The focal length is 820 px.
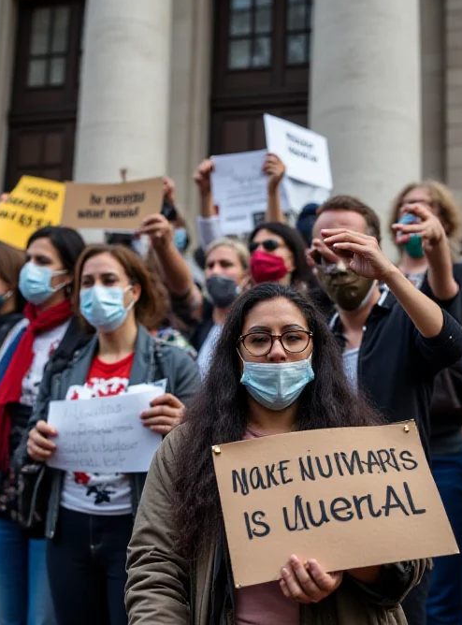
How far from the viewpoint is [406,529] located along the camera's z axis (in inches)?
85.1

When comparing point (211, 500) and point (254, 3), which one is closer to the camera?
point (211, 500)

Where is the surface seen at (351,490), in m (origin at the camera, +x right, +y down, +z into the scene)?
(0.32, 0.47, 2.19)

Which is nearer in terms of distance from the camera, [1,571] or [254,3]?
[1,571]

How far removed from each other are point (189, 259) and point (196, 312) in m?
2.98

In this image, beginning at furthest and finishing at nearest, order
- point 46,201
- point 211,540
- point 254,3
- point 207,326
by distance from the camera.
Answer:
point 254,3 > point 46,201 > point 207,326 > point 211,540

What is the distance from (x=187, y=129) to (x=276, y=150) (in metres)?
8.65

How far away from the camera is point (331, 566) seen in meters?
2.09

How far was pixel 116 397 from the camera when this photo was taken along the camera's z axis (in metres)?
3.40

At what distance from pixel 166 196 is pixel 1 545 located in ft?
8.32

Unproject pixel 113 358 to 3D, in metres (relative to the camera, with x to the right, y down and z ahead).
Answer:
(-0.53, 0.21, 3.75)

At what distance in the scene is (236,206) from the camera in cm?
594

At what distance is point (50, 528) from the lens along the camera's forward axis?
3.40 meters

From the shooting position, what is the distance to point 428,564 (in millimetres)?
2776

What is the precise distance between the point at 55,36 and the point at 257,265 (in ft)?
43.0

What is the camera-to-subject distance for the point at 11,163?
15890mm

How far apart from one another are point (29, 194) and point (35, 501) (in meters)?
3.52

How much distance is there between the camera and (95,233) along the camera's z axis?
11224mm

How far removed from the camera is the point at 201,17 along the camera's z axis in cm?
1459

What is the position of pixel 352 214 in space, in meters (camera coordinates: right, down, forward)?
(0.51, -0.41, 3.48)

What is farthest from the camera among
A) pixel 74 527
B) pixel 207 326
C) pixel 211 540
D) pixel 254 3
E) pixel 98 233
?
pixel 254 3

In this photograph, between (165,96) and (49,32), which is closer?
(165,96)

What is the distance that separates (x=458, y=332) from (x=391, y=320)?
35 cm
